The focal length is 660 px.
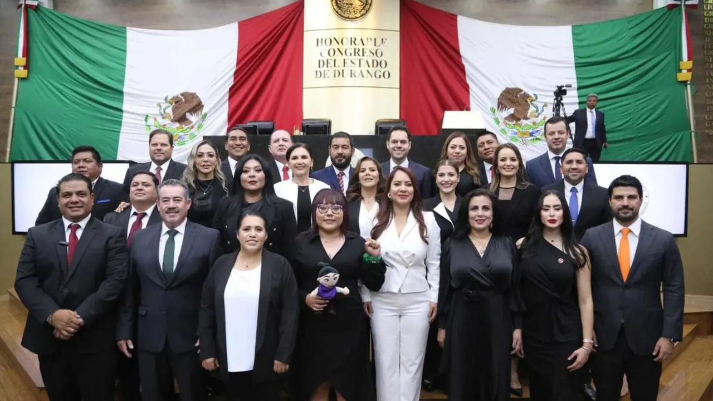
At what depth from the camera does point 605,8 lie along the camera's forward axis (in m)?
9.96

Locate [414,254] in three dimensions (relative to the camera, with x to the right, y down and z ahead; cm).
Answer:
(31, 29, 351)

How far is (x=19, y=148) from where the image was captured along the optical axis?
8.77m

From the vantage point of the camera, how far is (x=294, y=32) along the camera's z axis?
9.00 metres

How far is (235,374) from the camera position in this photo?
3.20 meters

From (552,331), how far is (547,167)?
1475 mm

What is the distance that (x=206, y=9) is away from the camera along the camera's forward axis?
1019cm

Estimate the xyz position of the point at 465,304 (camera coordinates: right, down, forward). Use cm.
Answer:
(57, 54, 344)

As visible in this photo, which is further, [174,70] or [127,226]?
[174,70]

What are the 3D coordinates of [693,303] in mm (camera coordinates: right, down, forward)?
(3114, 955, 6102)

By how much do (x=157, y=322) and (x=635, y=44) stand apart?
7.74 m

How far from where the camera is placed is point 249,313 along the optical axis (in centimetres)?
319

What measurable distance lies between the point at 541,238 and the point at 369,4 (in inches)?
243

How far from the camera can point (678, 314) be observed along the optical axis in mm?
3283

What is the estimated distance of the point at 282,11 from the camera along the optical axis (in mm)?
9000

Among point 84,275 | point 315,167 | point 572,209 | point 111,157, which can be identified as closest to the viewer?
point 84,275

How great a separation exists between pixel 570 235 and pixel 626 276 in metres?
0.34

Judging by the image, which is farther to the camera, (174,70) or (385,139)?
(174,70)

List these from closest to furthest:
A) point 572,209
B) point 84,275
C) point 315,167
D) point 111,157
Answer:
1. point 84,275
2. point 572,209
3. point 315,167
4. point 111,157

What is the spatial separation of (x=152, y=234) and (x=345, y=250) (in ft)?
3.31

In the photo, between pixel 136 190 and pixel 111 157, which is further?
pixel 111 157

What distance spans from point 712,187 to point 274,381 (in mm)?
5423

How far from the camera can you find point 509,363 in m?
3.45
